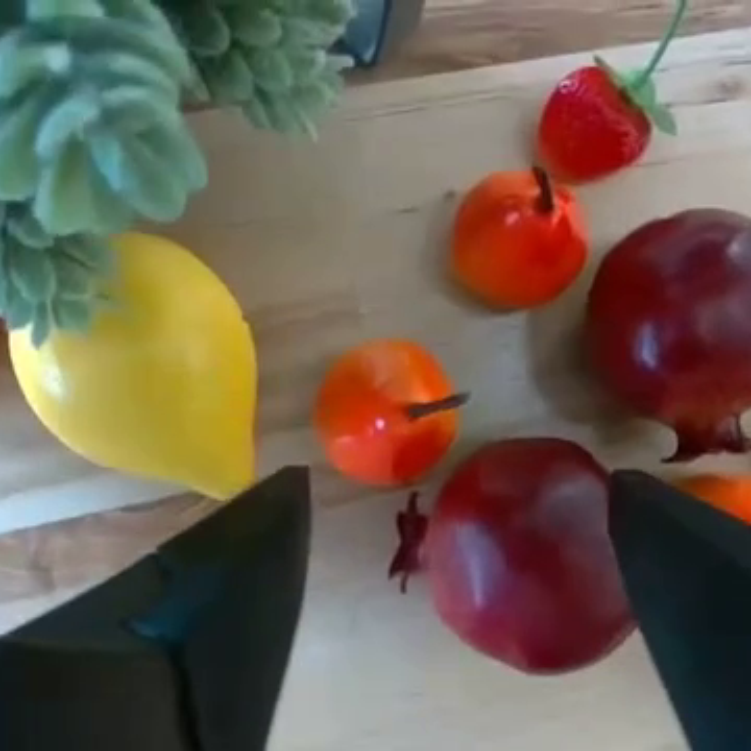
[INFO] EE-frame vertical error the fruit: Up: 20 millimeters.
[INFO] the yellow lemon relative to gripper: Left: 59 millimeters; up: 14 millimeters; forward: 25 millimeters.
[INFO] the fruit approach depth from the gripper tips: 36 millimeters.
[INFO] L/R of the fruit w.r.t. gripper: Right.
